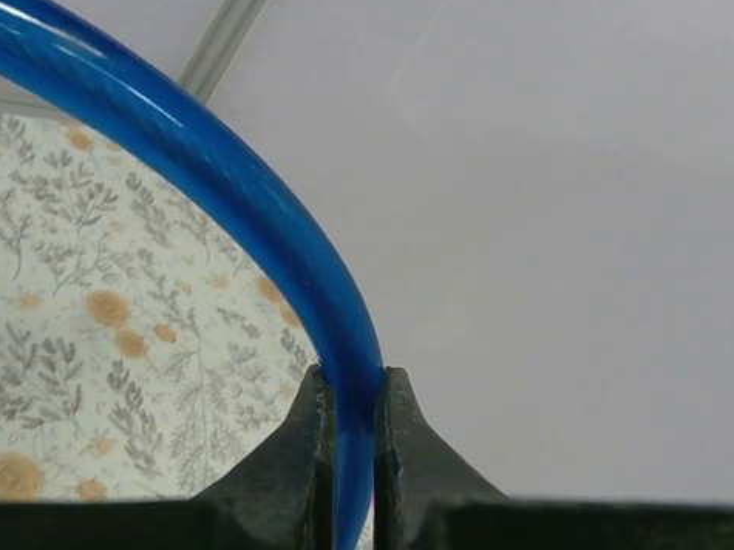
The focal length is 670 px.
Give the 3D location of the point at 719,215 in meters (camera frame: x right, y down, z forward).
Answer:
(0.267, -0.045, 0.508)

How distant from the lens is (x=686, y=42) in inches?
20.37

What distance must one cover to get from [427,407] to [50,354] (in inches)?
14.16

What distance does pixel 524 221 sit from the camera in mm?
609

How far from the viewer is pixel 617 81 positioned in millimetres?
551

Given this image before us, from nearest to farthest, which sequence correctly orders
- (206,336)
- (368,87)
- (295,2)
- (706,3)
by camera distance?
1. (706,3)
2. (206,336)
3. (368,87)
4. (295,2)

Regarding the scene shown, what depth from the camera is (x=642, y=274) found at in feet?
1.790

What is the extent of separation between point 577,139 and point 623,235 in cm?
9.1

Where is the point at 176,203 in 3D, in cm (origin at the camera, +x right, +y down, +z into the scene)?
(-21.2, -7.9, 74.4)

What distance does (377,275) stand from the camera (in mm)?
718

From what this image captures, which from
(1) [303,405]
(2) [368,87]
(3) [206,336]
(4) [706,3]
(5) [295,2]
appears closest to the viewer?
(1) [303,405]

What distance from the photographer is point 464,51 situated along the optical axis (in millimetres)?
639

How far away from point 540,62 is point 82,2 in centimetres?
48.3

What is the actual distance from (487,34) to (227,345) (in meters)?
0.382

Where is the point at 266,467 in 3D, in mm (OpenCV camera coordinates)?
(-13, 26, 88)

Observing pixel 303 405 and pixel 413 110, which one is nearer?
pixel 303 405

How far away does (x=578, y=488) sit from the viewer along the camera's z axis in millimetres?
588

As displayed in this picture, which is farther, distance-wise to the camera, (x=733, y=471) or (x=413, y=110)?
(x=413, y=110)

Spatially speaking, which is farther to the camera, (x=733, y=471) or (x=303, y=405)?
(x=733, y=471)

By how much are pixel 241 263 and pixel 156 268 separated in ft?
0.365

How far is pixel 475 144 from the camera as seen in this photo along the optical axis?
636mm

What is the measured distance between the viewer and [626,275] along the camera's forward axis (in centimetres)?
55.4

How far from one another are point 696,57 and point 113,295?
1.713 ft
